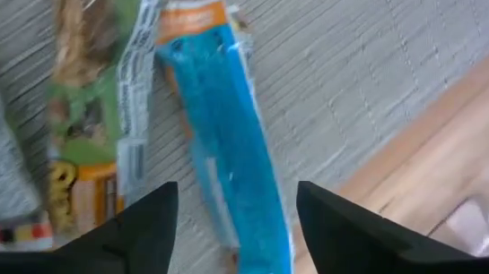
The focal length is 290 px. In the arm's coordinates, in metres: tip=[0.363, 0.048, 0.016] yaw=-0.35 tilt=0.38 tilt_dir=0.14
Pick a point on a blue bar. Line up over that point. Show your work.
Blue bar: at (228, 174)
Where the gripper would land: (221, 178)
Gap right in the image ≈ 0.002 m
Gap up in the image ≈ 0.002 m
Image right, in the arm's axes = (cos(yaw), sin(yaw)) = (cos(-0.35), sin(-0.35)) = (0.939, -0.343)
Image up, in the arm's axes = (-sin(yaw), cos(yaw)) = (0.343, 0.939)
Move = gap right × image right + gap up × image up = 0.002 × (0.939, -0.343) + 0.002 × (0.343, 0.939) = (0.003, 0.001) m
Target = tip + move = (0.363, 0.048) + (0.003, 0.001) = (0.366, 0.049) m
Length of the move = √(0.003² + 0.001²) = 0.003 m
Already lined up (within 0.02 m)? 0.003 < 0.02, so yes
